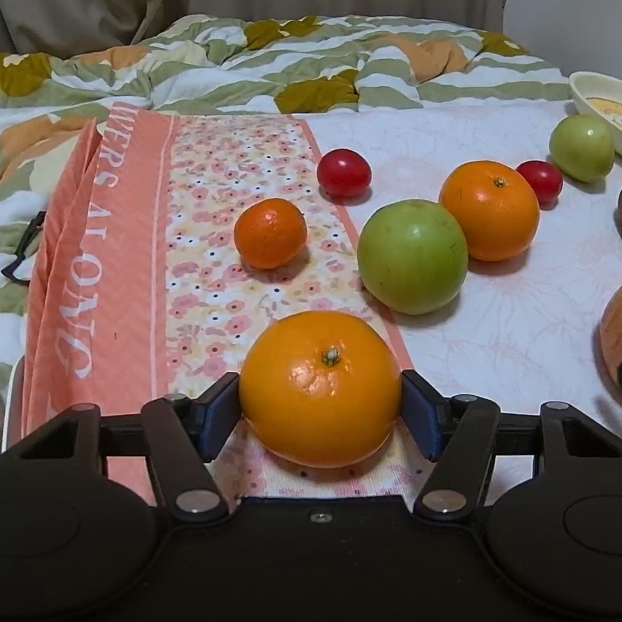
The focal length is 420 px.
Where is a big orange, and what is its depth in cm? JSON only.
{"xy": [319, 379], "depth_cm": 12.6}
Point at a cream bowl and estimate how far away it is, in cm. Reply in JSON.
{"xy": [587, 84], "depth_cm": 36.2}
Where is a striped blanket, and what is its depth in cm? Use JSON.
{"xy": [350, 64], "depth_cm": 80.5}
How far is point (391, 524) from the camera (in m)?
0.06
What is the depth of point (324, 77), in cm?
78.0
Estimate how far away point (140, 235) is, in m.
0.24
